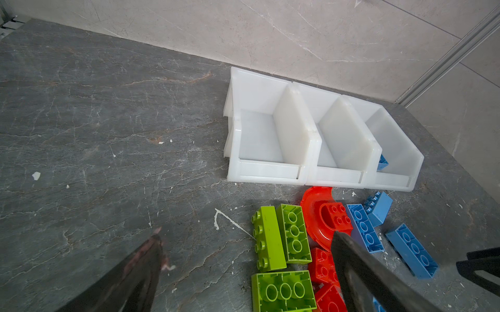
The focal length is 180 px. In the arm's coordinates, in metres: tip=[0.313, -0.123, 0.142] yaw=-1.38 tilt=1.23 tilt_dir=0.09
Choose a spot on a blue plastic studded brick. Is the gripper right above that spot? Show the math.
Blue plastic studded brick: pixel (408, 247)
Where the gripper would land: (214, 286)
Gap right in the image ≈ 0.293 m
Gap up in the image ≈ 0.051 m
Image right, in the arm's axes = (cos(yaw), sin(yaw)) = (cos(-1.38), sin(-1.38)) = (0.190, -0.982)
Image up, in the arm's axes = (-sin(yaw), cos(yaw)) = (0.982, 0.190)
Move = gap right * image right + gap up * image up = 0.293 * (0.190, -0.982) + 0.051 * (0.982, 0.190) = (0.106, -0.278) m
Target = tip + move = (0.313, -0.123) + (0.106, -0.278) = (0.419, -0.401) m
Distance to move = sqrt(0.106^2 + (-0.278)^2) = 0.298 m
Lined up (within 0.02 m)? 0.298 >= 0.02, so no
